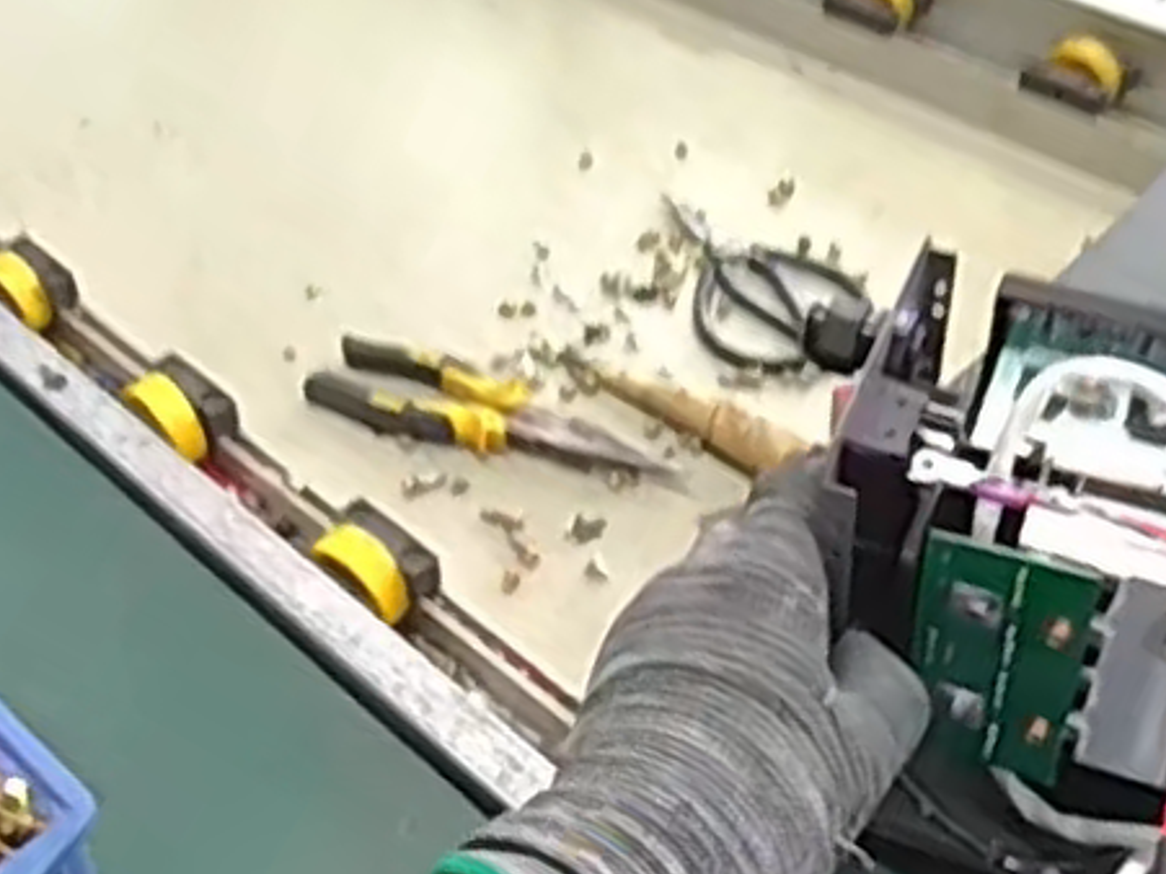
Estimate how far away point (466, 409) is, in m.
0.777
